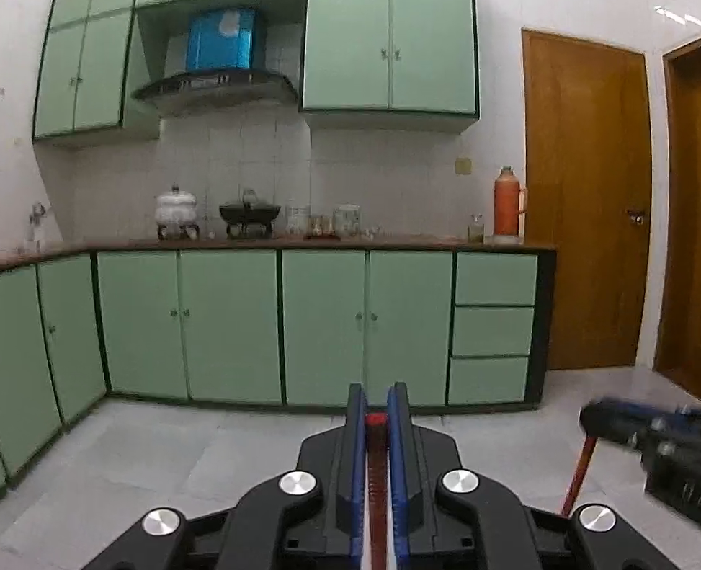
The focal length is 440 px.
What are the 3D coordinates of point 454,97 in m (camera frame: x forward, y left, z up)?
(1.782, -0.449, 0.825)

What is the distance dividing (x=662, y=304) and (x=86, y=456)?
10.260ft

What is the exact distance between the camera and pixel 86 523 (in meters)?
1.069

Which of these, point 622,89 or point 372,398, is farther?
point 622,89

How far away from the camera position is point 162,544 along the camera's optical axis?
0.190 feet

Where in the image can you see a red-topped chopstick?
(377, 520)

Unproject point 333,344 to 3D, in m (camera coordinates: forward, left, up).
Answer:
(1.898, 0.072, -0.258)

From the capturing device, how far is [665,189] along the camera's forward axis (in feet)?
7.049

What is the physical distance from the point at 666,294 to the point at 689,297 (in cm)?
18.7

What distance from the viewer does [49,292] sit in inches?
60.05

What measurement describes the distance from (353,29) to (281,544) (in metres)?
2.055

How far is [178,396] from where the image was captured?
197.9 cm

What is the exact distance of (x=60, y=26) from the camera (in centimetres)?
175.5

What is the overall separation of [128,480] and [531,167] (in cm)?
244.6

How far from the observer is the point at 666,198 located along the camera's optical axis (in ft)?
7.027

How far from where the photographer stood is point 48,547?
0.916 meters

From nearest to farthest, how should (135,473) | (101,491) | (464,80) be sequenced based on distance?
(101,491) < (135,473) < (464,80)

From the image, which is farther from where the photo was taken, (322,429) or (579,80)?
(579,80)
